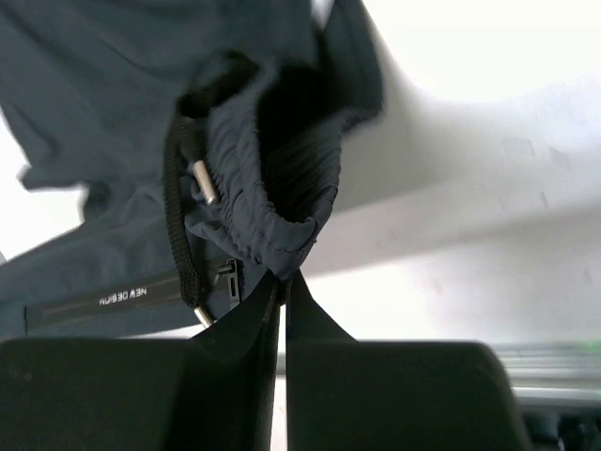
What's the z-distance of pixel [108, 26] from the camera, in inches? About 12.7 inches.
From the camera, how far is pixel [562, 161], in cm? About 20.6 centimeters.
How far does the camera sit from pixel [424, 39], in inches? About 8.4 inches.
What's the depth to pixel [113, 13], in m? About 0.313 meters.
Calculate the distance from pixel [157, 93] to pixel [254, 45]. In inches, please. About 4.6 inches.
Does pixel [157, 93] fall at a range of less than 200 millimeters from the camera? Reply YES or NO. NO.
